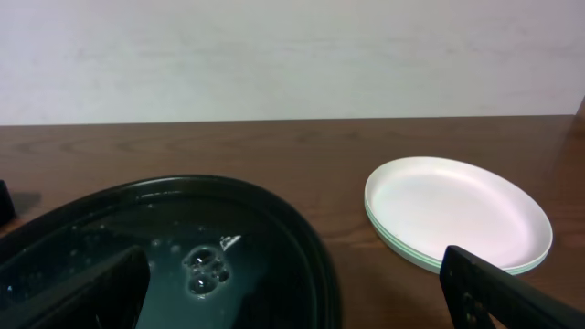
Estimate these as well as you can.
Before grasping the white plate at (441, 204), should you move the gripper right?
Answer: Yes.
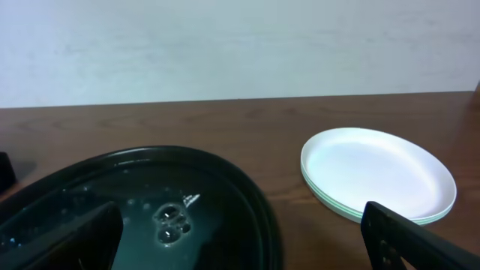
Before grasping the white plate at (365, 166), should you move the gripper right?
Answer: Yes.
